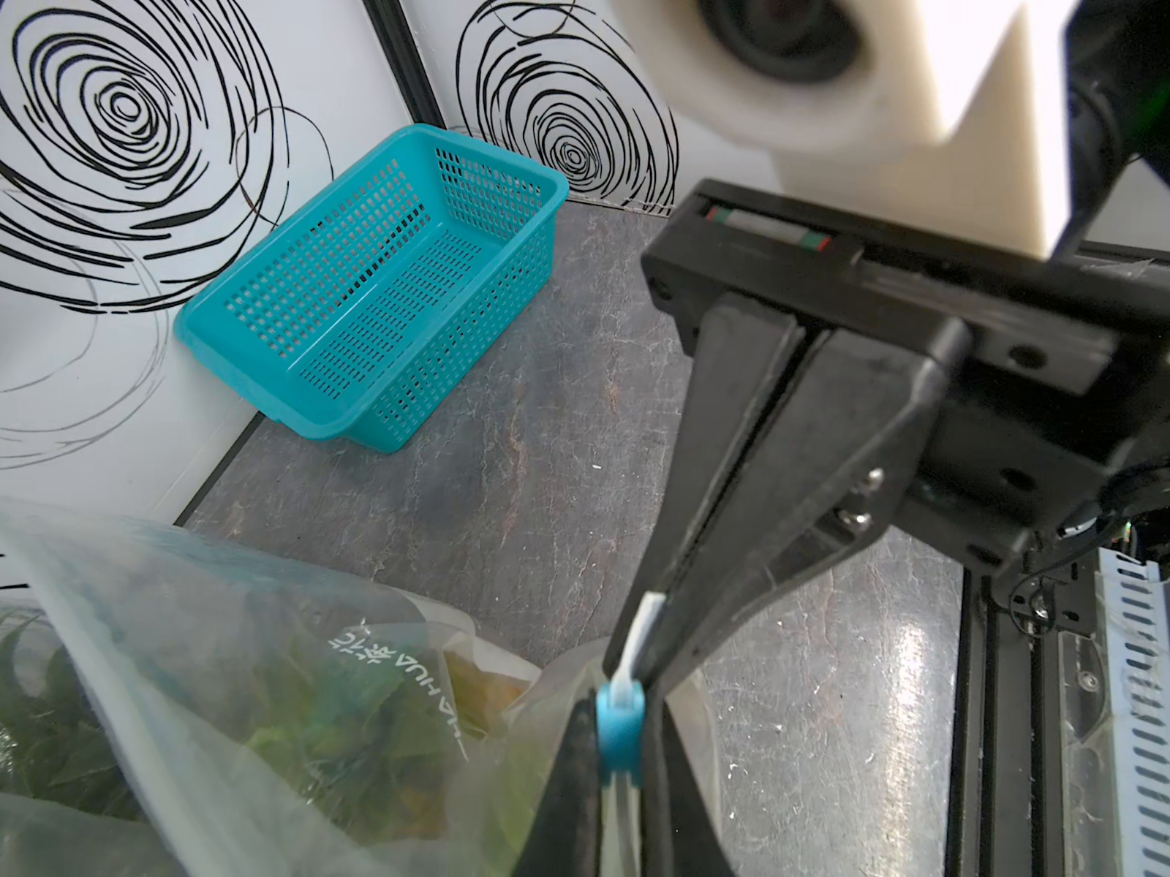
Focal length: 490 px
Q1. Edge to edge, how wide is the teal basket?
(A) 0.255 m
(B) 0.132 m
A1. A

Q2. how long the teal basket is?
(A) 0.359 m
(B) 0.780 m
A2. A

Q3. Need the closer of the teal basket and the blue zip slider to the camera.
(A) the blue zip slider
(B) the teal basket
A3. A

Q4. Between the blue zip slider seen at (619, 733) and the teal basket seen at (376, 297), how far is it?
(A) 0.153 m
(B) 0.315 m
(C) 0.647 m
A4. C

